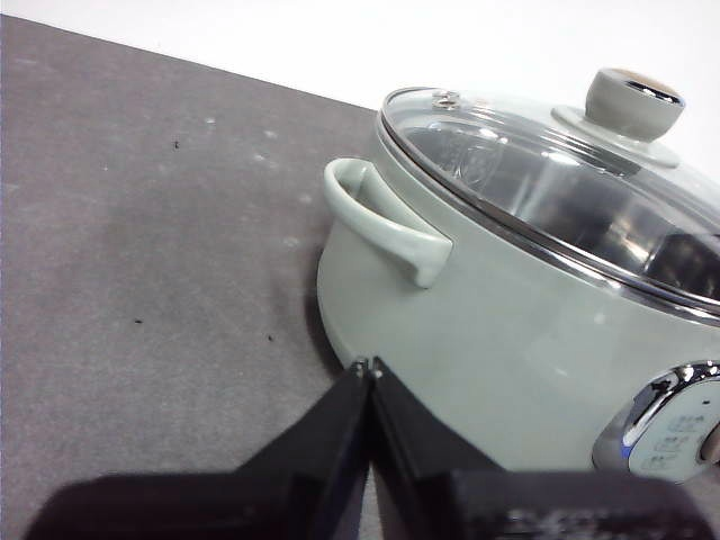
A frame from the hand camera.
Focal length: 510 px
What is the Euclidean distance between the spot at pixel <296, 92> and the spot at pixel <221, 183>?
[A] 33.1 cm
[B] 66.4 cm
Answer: A
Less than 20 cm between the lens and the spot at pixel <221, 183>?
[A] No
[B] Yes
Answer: A
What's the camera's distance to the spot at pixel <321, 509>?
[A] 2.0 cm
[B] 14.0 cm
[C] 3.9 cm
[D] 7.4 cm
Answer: D
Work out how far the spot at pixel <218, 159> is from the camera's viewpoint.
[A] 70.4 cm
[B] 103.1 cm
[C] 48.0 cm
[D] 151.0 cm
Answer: C
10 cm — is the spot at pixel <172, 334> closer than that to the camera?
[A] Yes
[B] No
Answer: B
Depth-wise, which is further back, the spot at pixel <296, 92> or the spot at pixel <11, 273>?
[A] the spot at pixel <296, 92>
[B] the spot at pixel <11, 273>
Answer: A
